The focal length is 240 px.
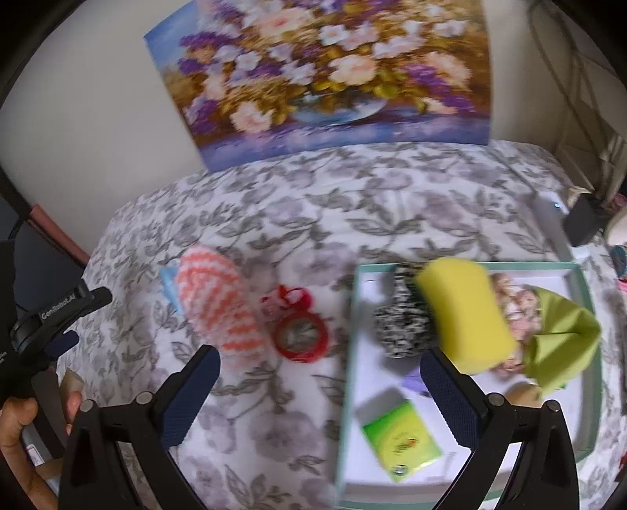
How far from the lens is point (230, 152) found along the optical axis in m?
0.43

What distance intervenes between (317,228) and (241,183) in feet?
0.69

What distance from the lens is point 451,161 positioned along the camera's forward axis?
319 mm

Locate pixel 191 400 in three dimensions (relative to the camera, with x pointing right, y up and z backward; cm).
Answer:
(-4.8, -4.7, -7.4)

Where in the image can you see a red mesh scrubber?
(299,334)

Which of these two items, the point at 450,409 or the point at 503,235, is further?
the point at 503,235

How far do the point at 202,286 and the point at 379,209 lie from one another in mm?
241

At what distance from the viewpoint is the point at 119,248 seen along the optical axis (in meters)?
0.47

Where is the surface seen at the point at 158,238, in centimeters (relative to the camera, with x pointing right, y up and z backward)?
(-33.2, 7.9, -42.0)

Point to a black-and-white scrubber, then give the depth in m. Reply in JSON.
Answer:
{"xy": [403, 325], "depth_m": 0.191}

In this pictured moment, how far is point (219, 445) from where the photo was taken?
20.6 centimetres

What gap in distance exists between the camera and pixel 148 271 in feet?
1.23

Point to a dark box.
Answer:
[584,219]

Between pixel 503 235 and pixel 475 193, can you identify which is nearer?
pixel 503 235

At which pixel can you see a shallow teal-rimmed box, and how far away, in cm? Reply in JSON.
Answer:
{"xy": [473, 407], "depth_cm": 5.9}

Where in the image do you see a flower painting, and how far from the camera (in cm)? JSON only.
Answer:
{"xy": [325, 79], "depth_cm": 29.7}

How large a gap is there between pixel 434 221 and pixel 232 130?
0.40 metres

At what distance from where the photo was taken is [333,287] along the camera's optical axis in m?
0.27

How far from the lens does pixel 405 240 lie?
10.77 inches

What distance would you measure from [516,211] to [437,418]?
29.2 centimetres

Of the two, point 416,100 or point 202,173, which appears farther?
point 202,173

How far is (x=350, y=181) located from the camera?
0.34 meters

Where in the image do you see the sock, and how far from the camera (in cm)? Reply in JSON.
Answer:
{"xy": [220, 309], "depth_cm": 25.7}
